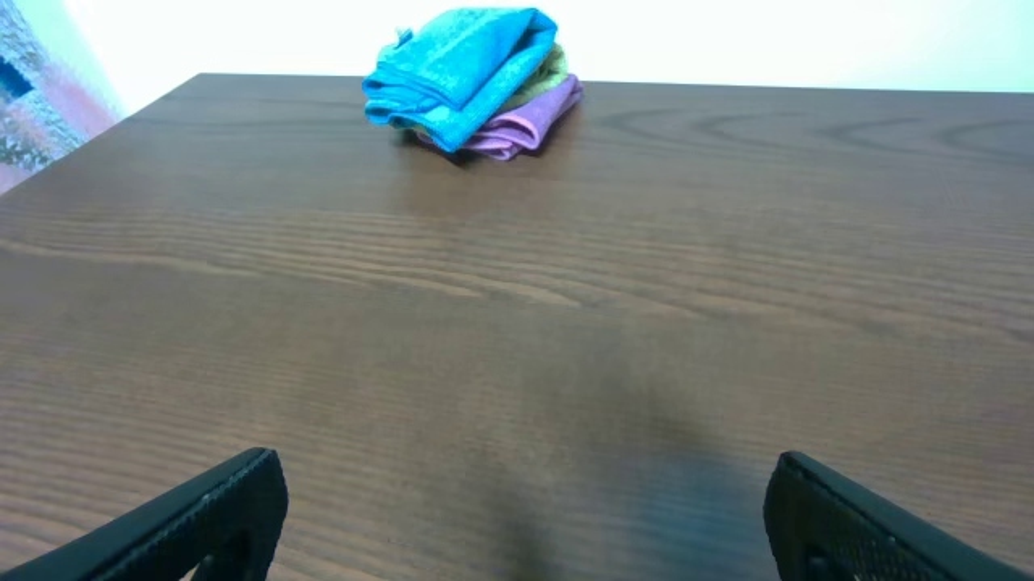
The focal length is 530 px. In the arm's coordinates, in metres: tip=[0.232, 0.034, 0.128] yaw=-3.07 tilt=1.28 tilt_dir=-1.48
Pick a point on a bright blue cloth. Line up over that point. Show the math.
Bright blue cloth: pixel (454, 70)
Where the gripper would land: below the image
Offset right in the image: about -0.054 m
Offset up in the image: about 0.362 m
Image right, in the arm's axes = (cos(yaw), sin(yaw)) = (cos(-3.07), sin(-3.07)) = (-0.997, -0.072)
Image up, in the arm's axes = (-sin(yaw), cos(yaw)) = (0.072, -0.997)
Move = offset right * image right + offset up * image up = -0.054 * (-0.997, -0.072) + 0.362 * (0.072, -0.997) = (0.080, -0.357) m
New position = tip + move = (0.232, 0.034) + (0.080, -0.357) = (0.312, -0.323) m
Distance to move = sqrt(0.080^2 + (-0.357)^2) = 0.366 m
Lined up already (within 0.02 m)? 0.366 >= 0.02, so no
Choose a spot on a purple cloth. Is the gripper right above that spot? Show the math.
Purple cloth: pixel (511, 134)
Where the gripper would land: below the image
Offset right in the image: about -0.014 m
Offset up in the image: about 0.368 m
Image right, in the arm's axes = (cos(yaw), sin(yaw)) = (cos(-3.07), sin(-3.07)) = (-0.997, -0.072)
Image up, in the arm's axes = (-sin(yaw), cos(yaw)) = (0.072, -0.997)
Move = offset right * image right + offset up * image up = -0.014 * (-0.997, -0.072) + 0.368 * (0.072, -0.997) = (0.040, -0.366) m
New position = tip + move = (0.232, 0.034) + (0.040, -0.366) = (0.272, -0.332) m
Distance to move = sqrt(0.040^2 + (-0.366)^2) = 0.368 m
Lined up (within 0.02 m)? 0.368 >= 0.02, so no
